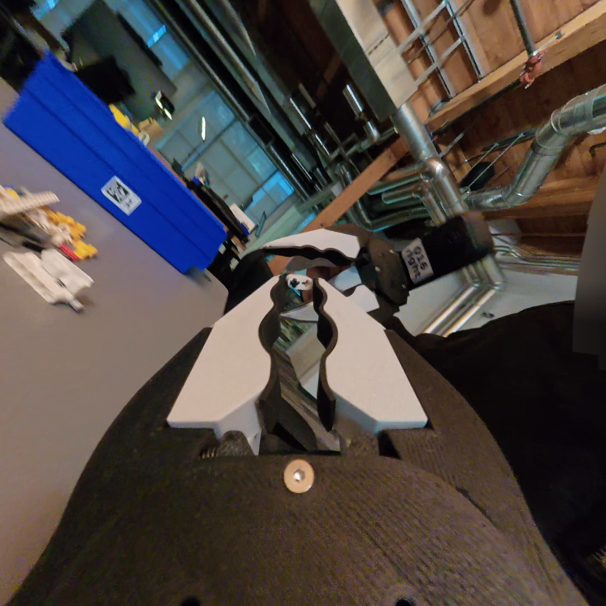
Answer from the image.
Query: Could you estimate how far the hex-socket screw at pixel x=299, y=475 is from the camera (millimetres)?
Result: 52 mm
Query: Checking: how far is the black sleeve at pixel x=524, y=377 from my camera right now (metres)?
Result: 0.232 m
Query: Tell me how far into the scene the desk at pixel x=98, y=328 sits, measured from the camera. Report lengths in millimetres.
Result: 178 mm
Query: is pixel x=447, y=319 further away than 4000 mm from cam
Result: no
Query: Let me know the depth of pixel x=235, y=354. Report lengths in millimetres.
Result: 83 mm
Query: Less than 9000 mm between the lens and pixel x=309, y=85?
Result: yes
